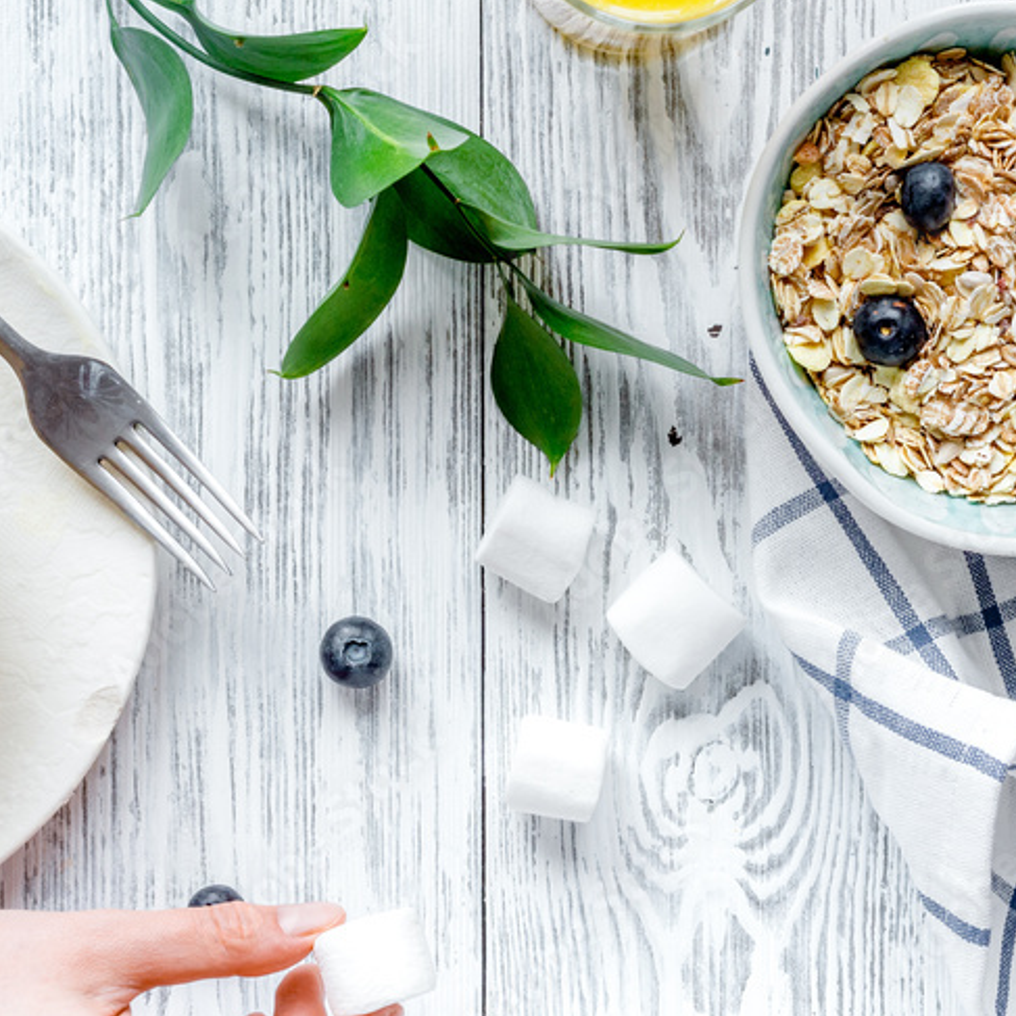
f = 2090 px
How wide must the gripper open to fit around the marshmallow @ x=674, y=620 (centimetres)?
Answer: 2.6 centimeters
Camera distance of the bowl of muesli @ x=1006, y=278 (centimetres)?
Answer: 49.8 centimeters
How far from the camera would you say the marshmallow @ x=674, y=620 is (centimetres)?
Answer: 52.3 centimeters
